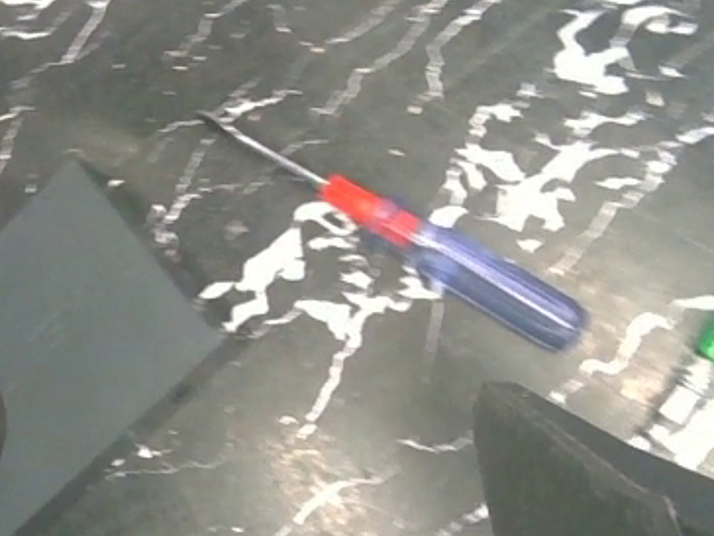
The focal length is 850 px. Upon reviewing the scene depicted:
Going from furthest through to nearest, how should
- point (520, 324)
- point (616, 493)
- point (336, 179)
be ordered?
point (336, 179) > point (520, 324) > point (616, 493)

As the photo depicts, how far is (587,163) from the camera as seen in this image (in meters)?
0.317

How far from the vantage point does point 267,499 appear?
32.2cm

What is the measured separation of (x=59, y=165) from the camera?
360 mm

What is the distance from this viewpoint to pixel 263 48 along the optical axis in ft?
1.144

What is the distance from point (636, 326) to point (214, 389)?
156 mm

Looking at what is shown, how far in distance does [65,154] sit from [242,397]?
13.3 cm

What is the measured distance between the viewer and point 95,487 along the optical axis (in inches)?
13.22

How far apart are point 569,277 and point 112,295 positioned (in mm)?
169

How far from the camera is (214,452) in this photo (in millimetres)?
328

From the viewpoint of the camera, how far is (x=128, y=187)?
35.2 centimetres

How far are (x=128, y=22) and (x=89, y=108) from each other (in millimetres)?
41

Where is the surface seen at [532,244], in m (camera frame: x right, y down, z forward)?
(0.062, -0.008, 0.317)

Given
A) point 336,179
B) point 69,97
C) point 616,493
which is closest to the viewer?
point 616,493

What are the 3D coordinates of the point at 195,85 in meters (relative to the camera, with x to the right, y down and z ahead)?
(-0.068, -0.076, 0.353)

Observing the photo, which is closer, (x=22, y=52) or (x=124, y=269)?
(x=124, y=269)

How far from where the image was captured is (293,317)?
33.0 centimetres

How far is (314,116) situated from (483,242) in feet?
0.273

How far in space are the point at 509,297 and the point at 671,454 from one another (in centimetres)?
7.4

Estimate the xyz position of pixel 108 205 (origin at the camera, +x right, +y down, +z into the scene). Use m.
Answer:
(-0.098, -0.025, 0.326)

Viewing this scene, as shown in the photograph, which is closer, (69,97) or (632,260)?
(632,260)

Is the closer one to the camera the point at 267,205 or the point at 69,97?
the point at 267,205

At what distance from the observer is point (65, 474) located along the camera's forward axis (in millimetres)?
312
